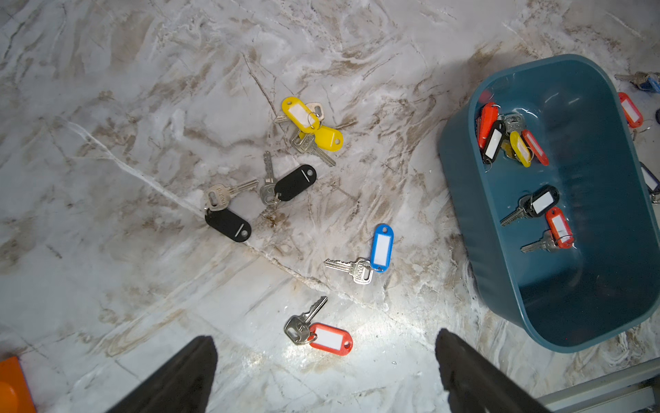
Give me the range from the camera to the spot at x=315, y=69. (Unit: metres)
Somewhere near 0.255 m.
Q: distance between the spot at x=315, y=69 and the spot at x=387, y=330 (metres)?
approx 0.278 m
the depth at the spot at x=387, y=330 (metres)?
I'd say 0.249 m.
